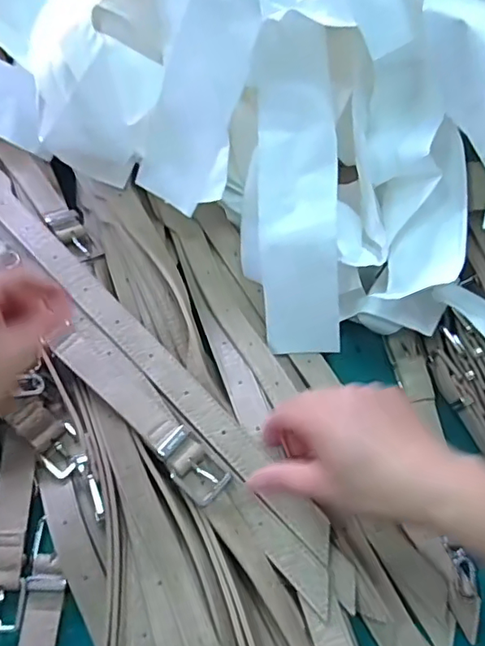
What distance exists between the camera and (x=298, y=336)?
0.453 metres

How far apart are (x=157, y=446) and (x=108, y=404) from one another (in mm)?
48

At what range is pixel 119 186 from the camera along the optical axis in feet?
1.556

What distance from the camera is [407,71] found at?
1.331 feet

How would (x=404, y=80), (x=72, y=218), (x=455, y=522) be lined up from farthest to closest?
(x=72, y=218)
(x=404, y=80)
(x=455, y=522)

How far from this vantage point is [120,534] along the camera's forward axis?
37.1 centimetres

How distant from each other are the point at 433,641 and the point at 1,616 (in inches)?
11.91

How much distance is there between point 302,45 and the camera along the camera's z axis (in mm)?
394

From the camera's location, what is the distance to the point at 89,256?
462 millimetres

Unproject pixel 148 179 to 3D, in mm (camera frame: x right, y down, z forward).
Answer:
(-79, -120, 457)

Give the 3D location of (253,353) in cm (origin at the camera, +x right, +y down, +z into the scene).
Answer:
(0.8, 2.5, 43.2)

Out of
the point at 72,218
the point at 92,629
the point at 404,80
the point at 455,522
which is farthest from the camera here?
the point at 72,218

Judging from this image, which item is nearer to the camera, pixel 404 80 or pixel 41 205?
pixel 404 80

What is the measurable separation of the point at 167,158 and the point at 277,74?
10.8cm

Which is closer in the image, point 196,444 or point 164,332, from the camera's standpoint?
point 196,444

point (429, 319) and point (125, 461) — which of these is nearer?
point (125, 461)

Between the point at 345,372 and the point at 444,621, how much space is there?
0.633 feet

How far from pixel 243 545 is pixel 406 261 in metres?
0.238

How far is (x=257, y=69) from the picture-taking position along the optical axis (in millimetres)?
398

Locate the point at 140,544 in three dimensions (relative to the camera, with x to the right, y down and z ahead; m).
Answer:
(-0.070, 0.151, 0.370)

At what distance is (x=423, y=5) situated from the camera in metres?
0.357

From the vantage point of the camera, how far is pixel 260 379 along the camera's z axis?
41.9cm

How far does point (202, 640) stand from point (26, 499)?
161 millimetres
